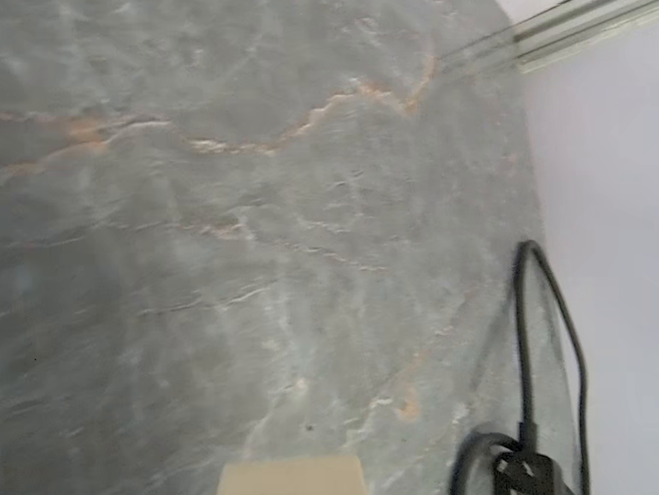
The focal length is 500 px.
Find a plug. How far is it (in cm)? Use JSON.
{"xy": [526, 473], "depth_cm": 30.0}
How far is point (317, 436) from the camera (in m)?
0.185
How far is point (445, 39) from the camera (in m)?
0.350
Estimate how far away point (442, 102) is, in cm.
33.1
